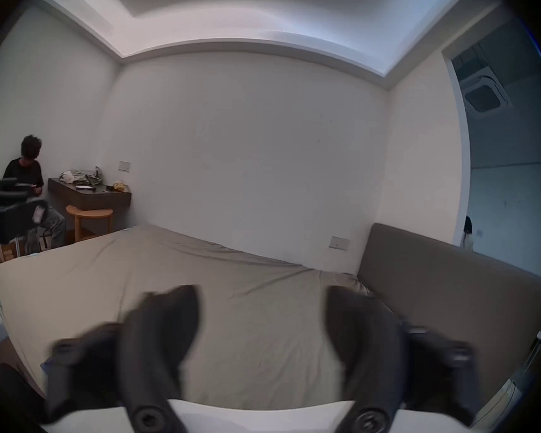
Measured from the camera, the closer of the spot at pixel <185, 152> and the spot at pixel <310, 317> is the spot at pixel <310, 317>.
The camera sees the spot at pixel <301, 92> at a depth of 1.30m.
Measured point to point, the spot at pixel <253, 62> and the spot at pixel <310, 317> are 2.02m apart.
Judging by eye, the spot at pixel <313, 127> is 1.34m from the camera.
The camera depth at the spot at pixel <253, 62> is 1.26m.
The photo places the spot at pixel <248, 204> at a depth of 1.42m.
